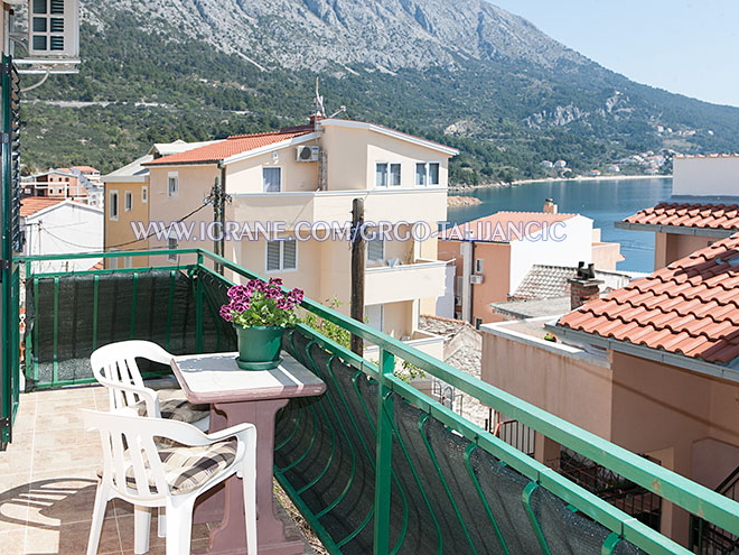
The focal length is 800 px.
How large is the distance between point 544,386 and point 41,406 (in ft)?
19.8

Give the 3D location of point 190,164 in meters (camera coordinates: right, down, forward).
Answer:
(-5.59, -3.54, 25.25)

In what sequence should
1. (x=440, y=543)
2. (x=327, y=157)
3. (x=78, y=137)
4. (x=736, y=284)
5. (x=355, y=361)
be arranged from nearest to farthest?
(x=440, y=543) → (x=355, y=361) → (x=736, y=284) → (x=327, y=157) → (x=78, y=137)

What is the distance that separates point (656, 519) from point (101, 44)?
6909 centimetres

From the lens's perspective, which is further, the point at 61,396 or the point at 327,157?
the point at 327,157

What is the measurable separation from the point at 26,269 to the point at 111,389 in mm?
2582

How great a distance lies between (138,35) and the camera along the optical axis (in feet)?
250

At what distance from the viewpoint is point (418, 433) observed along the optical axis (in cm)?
224

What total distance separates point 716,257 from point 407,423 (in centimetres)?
718

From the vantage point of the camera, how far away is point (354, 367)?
2.83m

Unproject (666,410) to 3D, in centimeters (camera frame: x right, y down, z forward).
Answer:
(322, 144, 865)

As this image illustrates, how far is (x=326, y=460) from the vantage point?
3.32 m

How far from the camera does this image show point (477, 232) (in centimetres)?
3571

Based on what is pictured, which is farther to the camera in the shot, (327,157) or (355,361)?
(327,157)

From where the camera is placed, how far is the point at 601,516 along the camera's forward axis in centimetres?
149

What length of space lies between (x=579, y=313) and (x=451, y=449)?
6.46m

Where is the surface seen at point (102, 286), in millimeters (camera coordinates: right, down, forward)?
(-1936, 65, 5854)

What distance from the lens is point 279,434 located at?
4020 millimetres

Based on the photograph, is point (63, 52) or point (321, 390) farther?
point (63, 52)

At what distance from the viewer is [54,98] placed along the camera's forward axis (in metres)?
56.7

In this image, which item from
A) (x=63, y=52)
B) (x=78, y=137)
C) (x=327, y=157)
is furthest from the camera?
(x=78, y=137)

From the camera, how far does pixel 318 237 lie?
25.7 metres

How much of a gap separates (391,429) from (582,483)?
765cm
